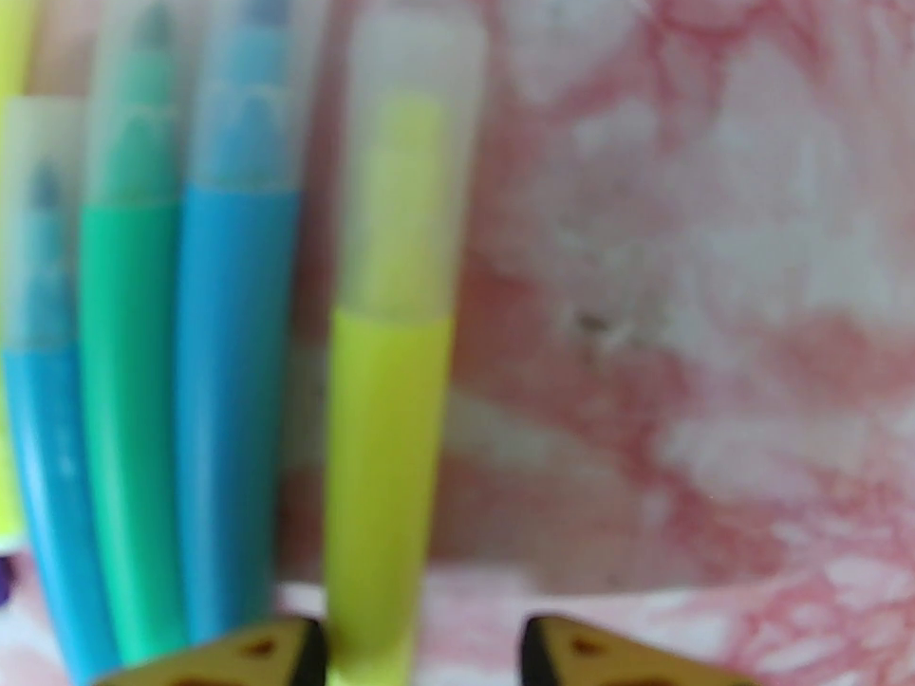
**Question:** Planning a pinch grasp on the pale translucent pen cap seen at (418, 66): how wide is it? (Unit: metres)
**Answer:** roughly 0.016 metres

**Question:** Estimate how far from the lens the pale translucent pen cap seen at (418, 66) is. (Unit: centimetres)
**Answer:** roughly 7.5 centimetres

